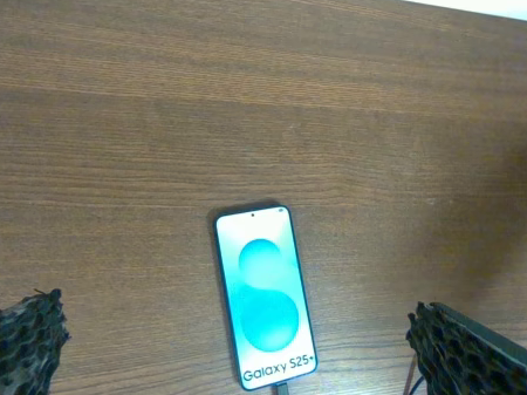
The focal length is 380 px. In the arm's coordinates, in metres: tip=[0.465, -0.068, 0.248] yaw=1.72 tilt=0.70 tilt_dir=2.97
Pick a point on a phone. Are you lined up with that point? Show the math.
Phone: pixel (257, 242)
Where the gripper would land if lowered vertically: (168, 278)
Error right in the image ≈ 0.079 m
Error up in the image ≈ 0.034 m
Image right, in the arm's axes = (cos(yaw), sin(yaw)) = (cos(1.72), sin(1.72)) = (-0.149, 0.989)
Image up, in the arm's axes = (-sin(yaw), cos(yaw)) = (-0.989, -0.149)
Move = error right · image right + error up · image up = 0.079 · (-0.149, 0.989) + 0.034 · (-0.989, -0.149) = (-0.045, 0.073) m
Target = tip + move = (0.465, -0.068) + (-0.045, 0.073) = (0.420, 0.005) m
Length of the move = √((-0.045)² + 0.073²) = 0.086 m
Lined up (within 0.02 m)? 0.086 ≥ 0.02, so no
